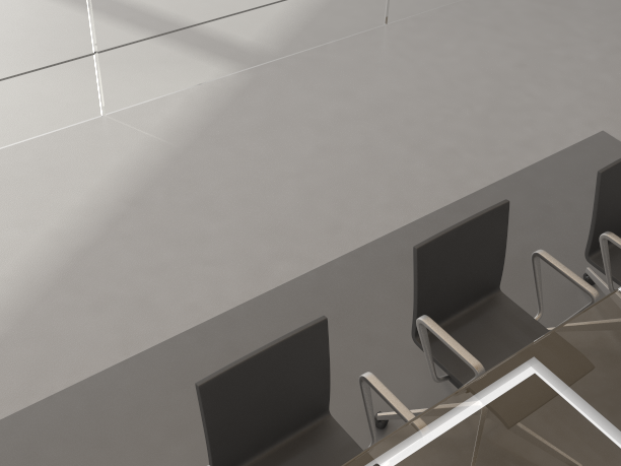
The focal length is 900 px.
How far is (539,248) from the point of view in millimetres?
4006

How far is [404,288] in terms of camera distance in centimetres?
378

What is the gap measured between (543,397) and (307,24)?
3.20 metres

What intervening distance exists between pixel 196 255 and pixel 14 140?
1201 mm

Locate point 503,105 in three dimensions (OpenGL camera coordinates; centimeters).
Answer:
(107, 70, -489)

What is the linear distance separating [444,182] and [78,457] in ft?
7.03

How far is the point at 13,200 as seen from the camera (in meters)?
4.11

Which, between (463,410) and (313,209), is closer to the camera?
(463,410)

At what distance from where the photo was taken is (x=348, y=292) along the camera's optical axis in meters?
3.75

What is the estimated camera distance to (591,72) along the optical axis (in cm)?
520

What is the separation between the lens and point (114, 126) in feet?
15.0

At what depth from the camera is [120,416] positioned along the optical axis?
128 inches

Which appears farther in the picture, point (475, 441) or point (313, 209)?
point (313, 209)

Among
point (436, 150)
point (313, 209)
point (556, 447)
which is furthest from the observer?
point (436, 150)

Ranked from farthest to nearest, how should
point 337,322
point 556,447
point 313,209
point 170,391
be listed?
point 313,209 > point 337,322 > point 170,391 > point 556,447

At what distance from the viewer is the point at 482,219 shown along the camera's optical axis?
2.93 meters

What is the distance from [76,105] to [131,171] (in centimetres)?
50

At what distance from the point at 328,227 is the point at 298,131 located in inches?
29.9

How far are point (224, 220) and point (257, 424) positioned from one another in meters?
1.64

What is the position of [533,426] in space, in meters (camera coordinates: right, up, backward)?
(0.59, -0.52, -2.38)

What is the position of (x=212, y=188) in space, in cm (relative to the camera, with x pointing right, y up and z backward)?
(-46, 21, -424)

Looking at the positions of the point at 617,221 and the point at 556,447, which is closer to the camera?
the point at 556,447

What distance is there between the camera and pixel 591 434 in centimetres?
237
